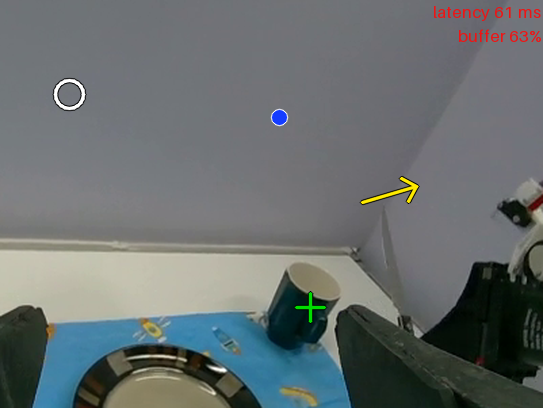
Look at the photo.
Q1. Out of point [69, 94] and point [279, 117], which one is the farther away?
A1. point [279, 117]

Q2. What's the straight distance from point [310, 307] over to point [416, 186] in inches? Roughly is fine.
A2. 18 inches

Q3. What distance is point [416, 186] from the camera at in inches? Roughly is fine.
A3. 42 inches

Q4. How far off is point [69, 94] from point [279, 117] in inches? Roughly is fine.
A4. 13 inches

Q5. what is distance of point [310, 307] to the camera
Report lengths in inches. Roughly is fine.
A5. 28 inches

